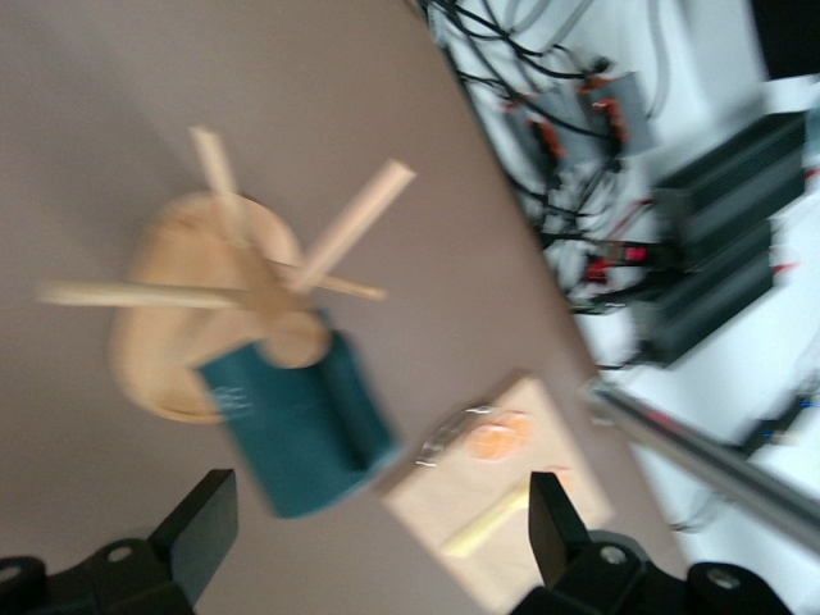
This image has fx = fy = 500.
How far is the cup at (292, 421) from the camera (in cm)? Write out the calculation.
Actual size ~ 7.5 cm
Opposite edges: (239, 449), (367, 384)
Size in the image = sqrt((367 - 239)**2 + (449 - 384)**2) = 144 px
Distance from the camera = focal length * actual size / size in the image = 500 * 7.5 / 144 = 26.0 cm
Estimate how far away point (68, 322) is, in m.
0.416
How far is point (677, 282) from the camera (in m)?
0.651
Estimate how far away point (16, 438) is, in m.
0.425
